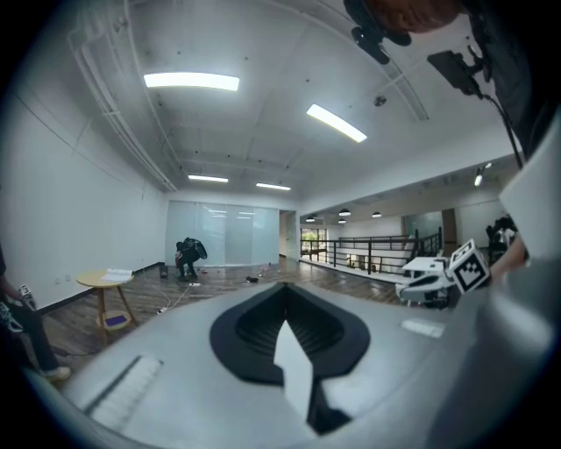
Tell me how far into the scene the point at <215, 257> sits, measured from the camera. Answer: The camera is 153.7 inches from the point at <215, 257>.
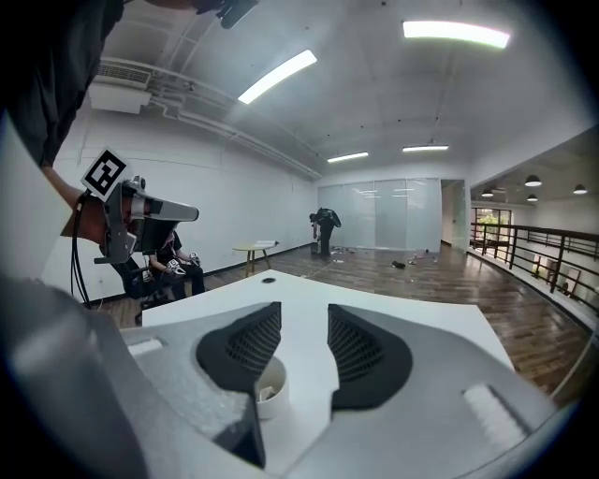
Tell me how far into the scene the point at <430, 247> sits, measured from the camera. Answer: The camera is 126.4 inches from the point at <430, 247>.
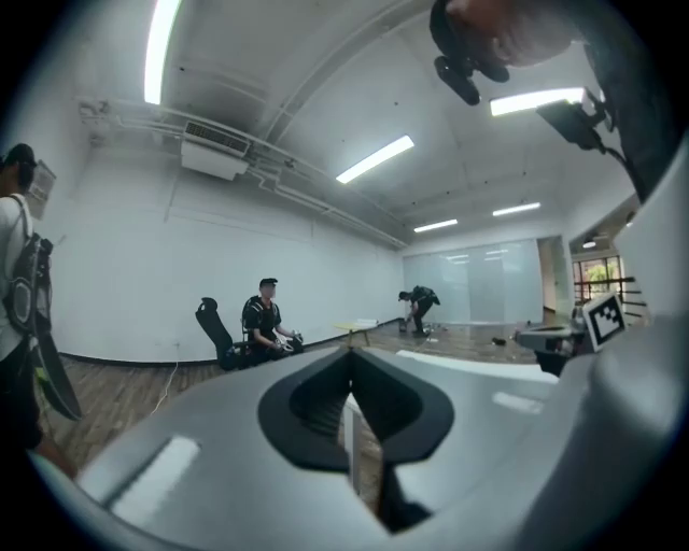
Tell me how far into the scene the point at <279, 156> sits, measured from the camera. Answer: The camera is 78.7 inches from the point at <279, 156>.
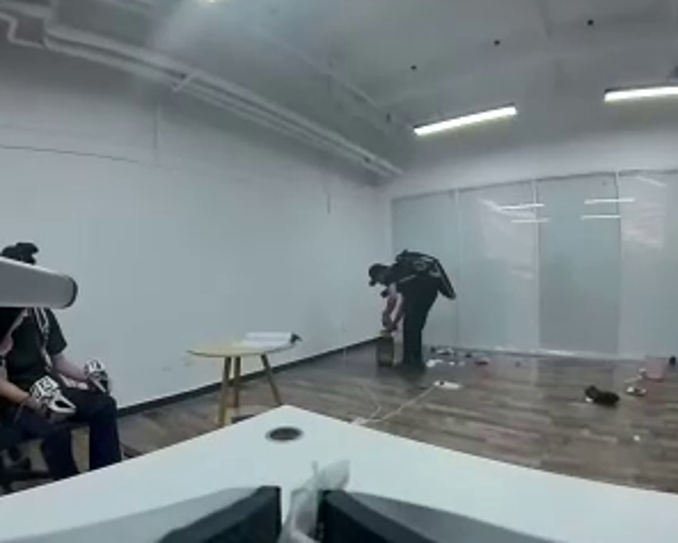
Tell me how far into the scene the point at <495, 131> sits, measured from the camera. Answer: The camera is 164.7 inches from the point at <495, 131>.
